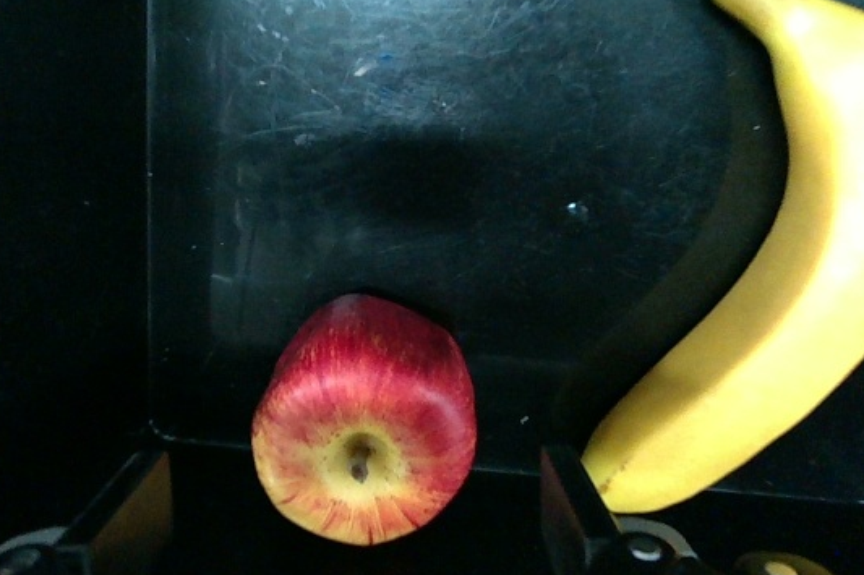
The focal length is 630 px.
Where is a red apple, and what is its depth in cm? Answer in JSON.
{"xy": [363, 420], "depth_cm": 17.3}
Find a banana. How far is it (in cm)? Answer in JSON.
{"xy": [801, 302], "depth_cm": 19.2}
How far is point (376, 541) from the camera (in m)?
0.184
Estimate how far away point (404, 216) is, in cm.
22.2
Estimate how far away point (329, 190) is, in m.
0.219
